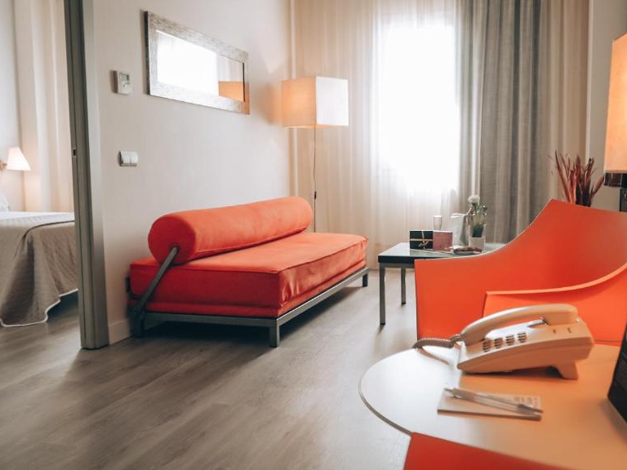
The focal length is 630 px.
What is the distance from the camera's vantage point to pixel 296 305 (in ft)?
11.4

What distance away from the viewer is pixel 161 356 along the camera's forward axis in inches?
121

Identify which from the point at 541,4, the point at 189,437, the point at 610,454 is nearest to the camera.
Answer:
the point at 610,454

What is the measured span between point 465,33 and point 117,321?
3661mm

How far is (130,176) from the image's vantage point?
11.5ft

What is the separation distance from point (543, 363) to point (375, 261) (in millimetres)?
4609

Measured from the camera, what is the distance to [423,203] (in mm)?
5539

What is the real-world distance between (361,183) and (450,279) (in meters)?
3.54

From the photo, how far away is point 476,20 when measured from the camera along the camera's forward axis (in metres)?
5.22

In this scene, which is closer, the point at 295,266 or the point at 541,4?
the point at 295,266

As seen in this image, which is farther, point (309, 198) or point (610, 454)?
point (309, 198)

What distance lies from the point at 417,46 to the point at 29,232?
3.47 m

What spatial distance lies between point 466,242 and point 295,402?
1.60 meters

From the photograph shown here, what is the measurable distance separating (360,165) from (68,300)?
8.87ft

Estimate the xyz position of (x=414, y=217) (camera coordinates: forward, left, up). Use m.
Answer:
(5.57, -0.89, 0.15)

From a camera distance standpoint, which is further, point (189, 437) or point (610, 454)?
point (189, 437)

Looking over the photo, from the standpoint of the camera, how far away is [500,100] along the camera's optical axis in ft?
17.1

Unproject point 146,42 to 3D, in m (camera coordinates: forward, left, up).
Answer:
(3.61, 0.94, 1.09)

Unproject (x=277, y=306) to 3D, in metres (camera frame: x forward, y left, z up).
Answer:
(3.21, 0.18, -0.36)

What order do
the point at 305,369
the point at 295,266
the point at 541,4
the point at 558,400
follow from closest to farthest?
the point at 558,400, the point at 305,369, the point at 295,266, the point at 541,4

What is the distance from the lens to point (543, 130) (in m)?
5.12

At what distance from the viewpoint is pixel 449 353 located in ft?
4.48

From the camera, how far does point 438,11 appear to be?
5.40 m
